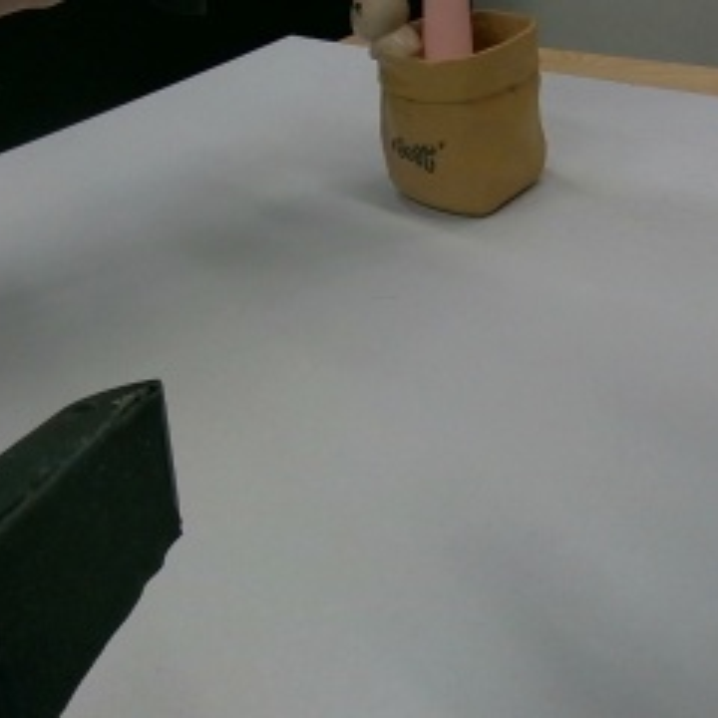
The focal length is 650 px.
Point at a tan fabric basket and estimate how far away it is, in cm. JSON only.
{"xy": [465, 136], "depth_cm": 29.5}
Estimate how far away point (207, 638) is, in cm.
17.5
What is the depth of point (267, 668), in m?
0.166
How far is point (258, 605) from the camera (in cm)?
18.0
